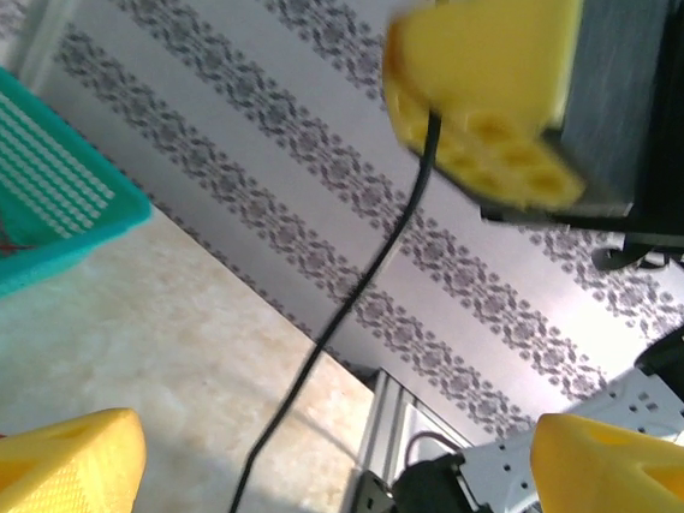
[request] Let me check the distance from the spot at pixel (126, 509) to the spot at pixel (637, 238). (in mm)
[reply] 145
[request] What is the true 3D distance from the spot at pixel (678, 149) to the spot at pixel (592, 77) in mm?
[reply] 43
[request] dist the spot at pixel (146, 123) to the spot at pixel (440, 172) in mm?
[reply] 689
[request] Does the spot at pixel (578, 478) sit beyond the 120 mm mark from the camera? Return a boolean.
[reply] False
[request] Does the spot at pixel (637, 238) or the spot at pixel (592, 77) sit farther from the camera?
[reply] spot at pixel (637, 238)
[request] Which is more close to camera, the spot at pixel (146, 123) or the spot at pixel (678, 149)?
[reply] spot at pixel (678, 149)
